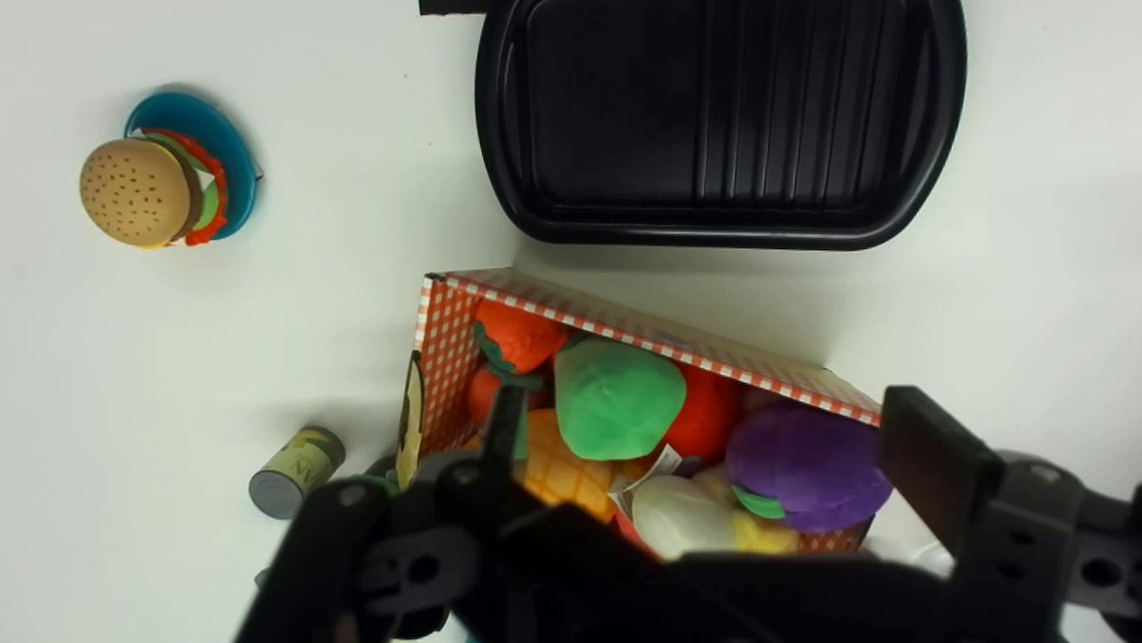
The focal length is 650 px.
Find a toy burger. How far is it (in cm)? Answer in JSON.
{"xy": [138, 191], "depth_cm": 39.4}
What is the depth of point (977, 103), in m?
0.36
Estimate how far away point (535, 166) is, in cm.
40.8
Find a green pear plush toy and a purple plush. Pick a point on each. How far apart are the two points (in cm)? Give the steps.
Green pear plush toy: pixel (617, 400), depth ≈ 32.0 cm
Purple plush: pixel (807, 469), depth ≈ 32.8 cm
Gap in the image plane ≈ 10.2 cm
Depth gap = 32.8 - 32.0 = 0.8 cm
Straight-line distance = sqrt(gap in the image plane^2 + depth gap^2) = sqrt(10.2^2 + 0.8^2) = 10.2 cm
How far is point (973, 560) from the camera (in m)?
0.09
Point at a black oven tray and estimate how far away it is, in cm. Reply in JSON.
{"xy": [706, 233], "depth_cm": 38.4}
